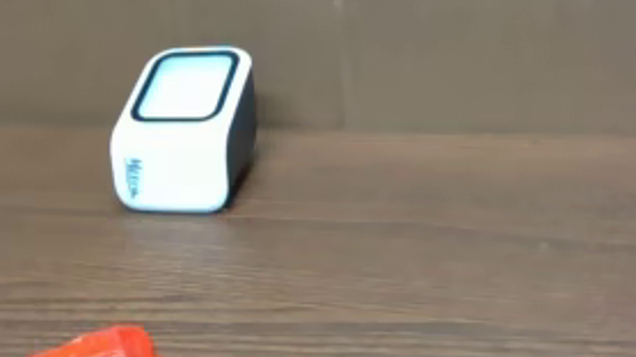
Prompt: From the viewpoint of someone looking out from the camera, is the white barcode scanner on their right or left?
Response: left

Prompt: If the camera panned left, would the white barcode scanner's distance from the centre of the view grow?
Response: no

